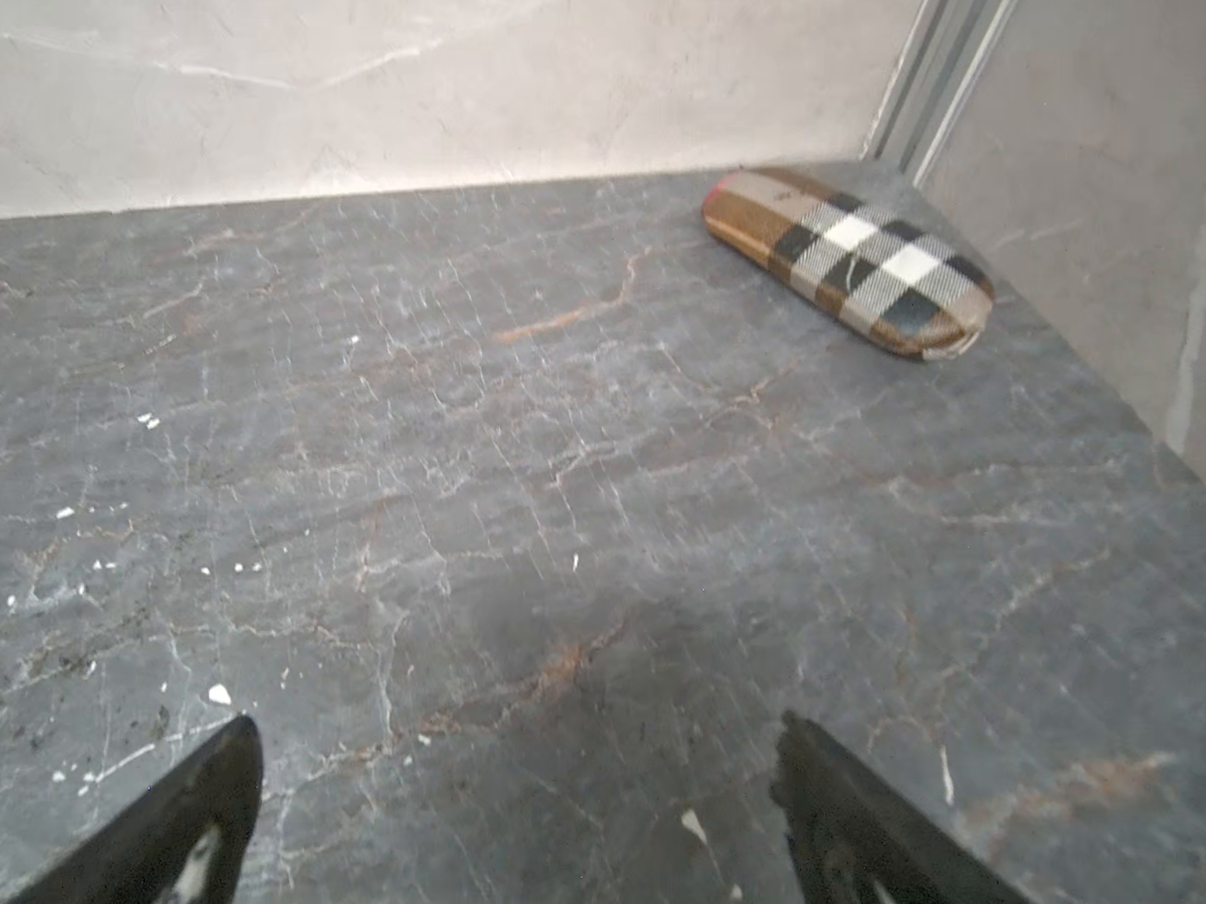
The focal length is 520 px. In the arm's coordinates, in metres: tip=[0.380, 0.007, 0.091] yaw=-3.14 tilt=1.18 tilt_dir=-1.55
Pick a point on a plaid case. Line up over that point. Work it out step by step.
Plaid case: at (852, 258)
Where the gripper would land: (543, 817)
Gap right in the image: about 0.158 m
Gap up in the image: about 0.215 m
Image right, in the arm's axes = (cos(yaw), sin(yaw)) = (cos(-3.14), sin(-3.14)) = (-1.000, -0.002)
Image up, in the arm's axes = (-sin(yaw), cos(yaw)) = (0.002, -1.000)
Move = gap right * image right + gap up * image up = 0.158 * (-1.000, -0.002) + 0.215 * (0.002, -1.000) = (-0.158, -0.215) m
New position = tip + move = (0.380, 0.007) + (-0.158, -0.215) = (0.222, -0.208) m
Distance to move = sqrt((-0.158)^2 + (-0.215)^2) = 0.267 m
Lined up to begin with (within 0.02 m)? 0.267 >= 0.02, so no
